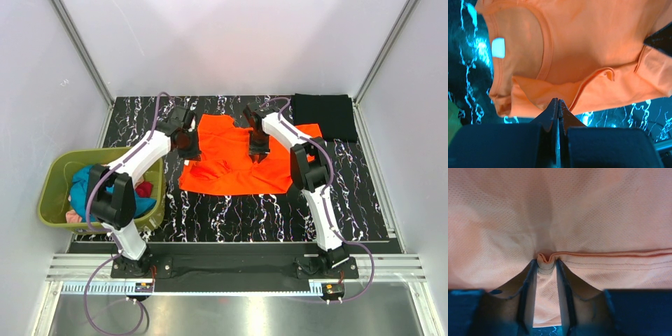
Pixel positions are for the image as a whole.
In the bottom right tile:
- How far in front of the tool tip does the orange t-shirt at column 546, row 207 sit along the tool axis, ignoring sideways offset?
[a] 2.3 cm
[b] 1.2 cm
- b
